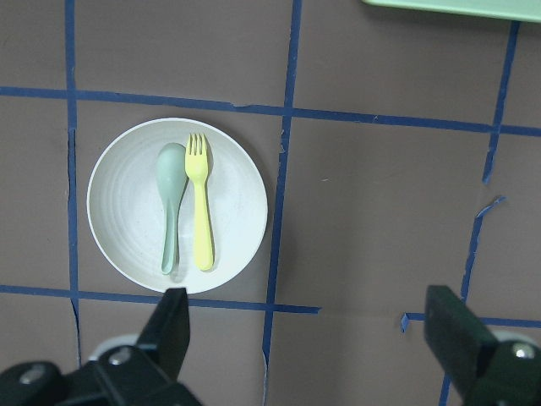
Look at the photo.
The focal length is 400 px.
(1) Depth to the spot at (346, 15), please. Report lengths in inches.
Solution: 16.4 inches
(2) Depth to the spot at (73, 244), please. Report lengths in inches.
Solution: 18.3 inches
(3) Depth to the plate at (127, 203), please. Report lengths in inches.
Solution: 17.6 inches
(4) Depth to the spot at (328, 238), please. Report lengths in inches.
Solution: 18.4 inches
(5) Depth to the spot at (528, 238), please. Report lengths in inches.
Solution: 18.6 inches
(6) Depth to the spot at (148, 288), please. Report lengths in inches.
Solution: 17.7 inches
